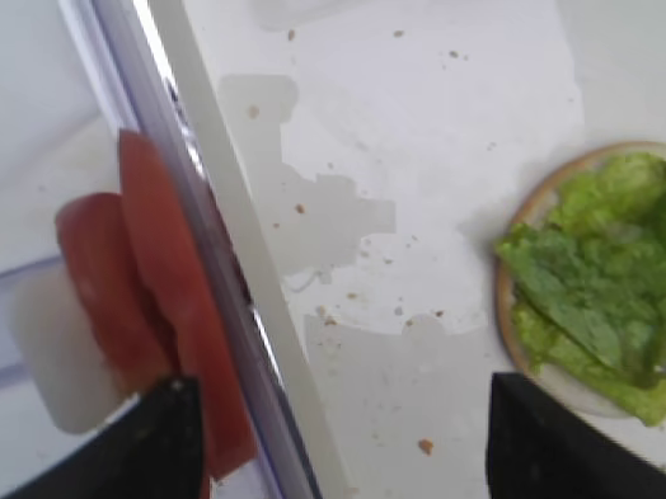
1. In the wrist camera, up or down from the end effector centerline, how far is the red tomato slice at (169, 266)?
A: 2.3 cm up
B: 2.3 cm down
A
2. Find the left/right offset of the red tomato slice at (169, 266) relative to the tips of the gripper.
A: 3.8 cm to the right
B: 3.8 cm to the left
B
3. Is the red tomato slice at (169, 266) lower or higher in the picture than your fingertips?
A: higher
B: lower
A
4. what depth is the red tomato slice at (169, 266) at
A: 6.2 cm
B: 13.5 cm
B
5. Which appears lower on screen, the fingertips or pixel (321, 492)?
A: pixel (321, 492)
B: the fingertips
A
